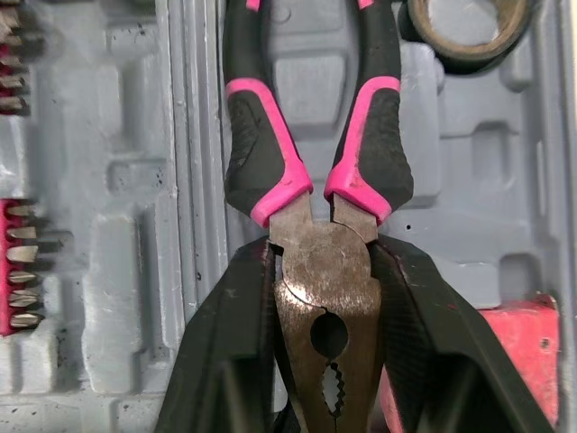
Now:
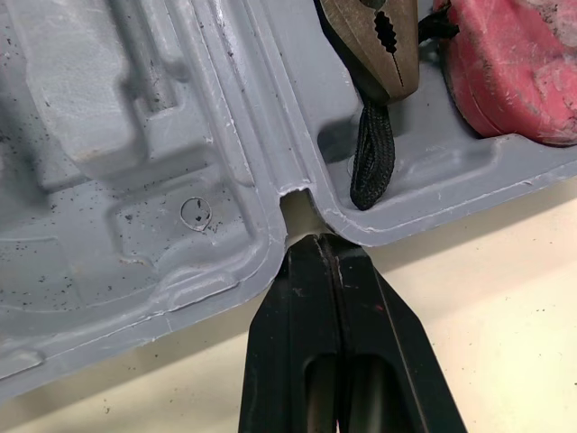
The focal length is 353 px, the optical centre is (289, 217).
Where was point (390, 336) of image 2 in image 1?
on the gripper
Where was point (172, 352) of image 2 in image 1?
out of view
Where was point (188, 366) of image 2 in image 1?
out of view
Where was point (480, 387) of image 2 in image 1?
out of view
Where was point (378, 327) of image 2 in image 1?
on the gripper
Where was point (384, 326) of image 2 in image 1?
on the gripper
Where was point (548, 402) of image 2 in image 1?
out of view
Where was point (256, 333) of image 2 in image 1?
on the gripper
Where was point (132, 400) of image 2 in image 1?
out of view
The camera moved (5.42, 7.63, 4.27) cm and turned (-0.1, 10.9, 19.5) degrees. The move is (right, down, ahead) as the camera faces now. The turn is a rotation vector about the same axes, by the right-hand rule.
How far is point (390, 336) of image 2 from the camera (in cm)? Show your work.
Same point in image 1: it moves with the camera, so can't triangulate
Depth by eye ≈ 6.0 cm
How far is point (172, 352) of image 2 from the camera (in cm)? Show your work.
Same point in image 1: out of view, so can't triangulate
Depth by eye ≈ 9.6 cm
